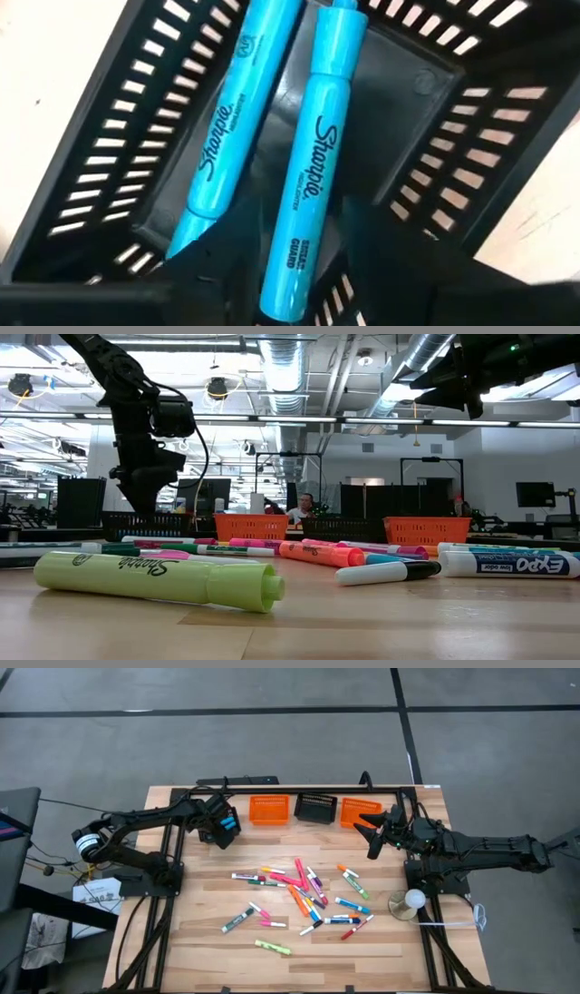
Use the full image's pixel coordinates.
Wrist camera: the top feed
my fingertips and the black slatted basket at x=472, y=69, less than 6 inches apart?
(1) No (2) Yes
2
